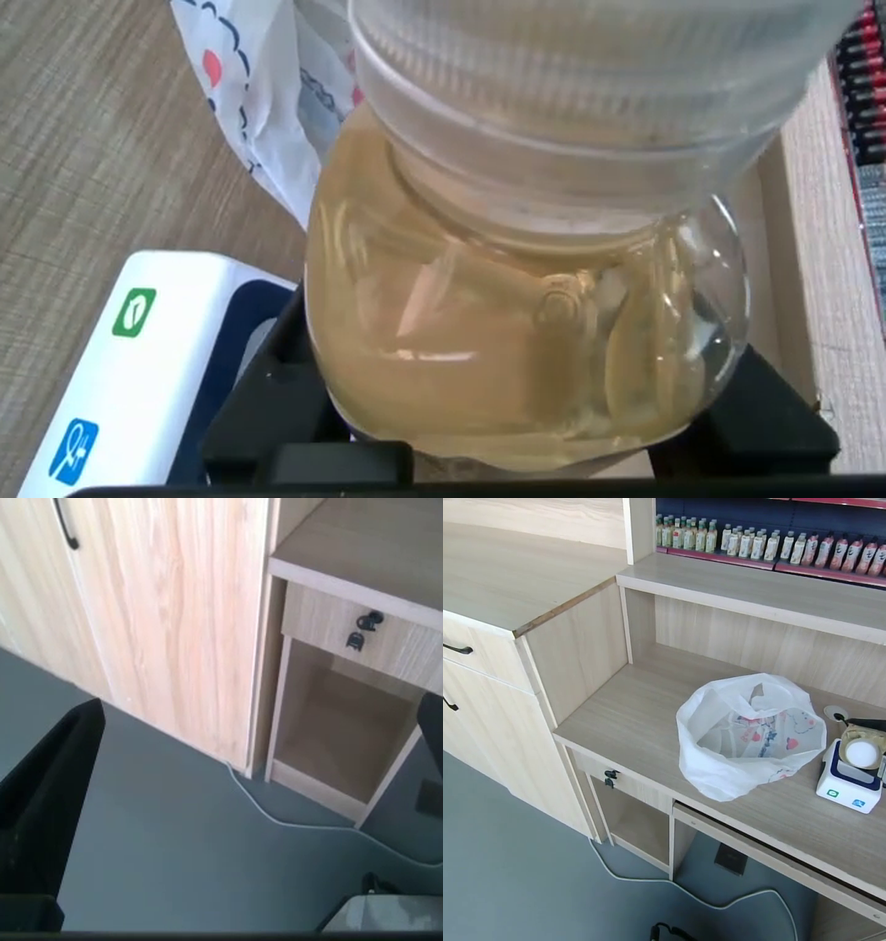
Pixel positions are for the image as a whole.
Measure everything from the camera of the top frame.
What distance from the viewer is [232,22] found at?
6.76 inches

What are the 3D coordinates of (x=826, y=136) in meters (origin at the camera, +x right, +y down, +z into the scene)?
(0.204, -0.061, 0.242)

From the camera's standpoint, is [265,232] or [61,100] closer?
[61,100]

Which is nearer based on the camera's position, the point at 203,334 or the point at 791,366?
the point at 203,334

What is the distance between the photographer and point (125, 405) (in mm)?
142

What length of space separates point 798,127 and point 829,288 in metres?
0.094

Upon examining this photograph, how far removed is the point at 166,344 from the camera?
0.147 metres

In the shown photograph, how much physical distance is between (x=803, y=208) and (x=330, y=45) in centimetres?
28.4

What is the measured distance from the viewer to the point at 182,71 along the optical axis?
201mm

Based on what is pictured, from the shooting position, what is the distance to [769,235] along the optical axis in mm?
272

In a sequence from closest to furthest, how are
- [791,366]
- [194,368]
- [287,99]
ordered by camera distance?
[194,368] → [287,99] → [791,366]

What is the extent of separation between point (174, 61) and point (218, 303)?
0.120 metres

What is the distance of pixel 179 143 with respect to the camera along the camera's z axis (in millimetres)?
199

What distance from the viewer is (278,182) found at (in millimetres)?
198

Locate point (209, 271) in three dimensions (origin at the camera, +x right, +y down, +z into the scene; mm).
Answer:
(-79, 8, 154)

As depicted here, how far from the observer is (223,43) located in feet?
0.570

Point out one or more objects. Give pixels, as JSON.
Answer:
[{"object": "bottle", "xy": [527, 345]}]
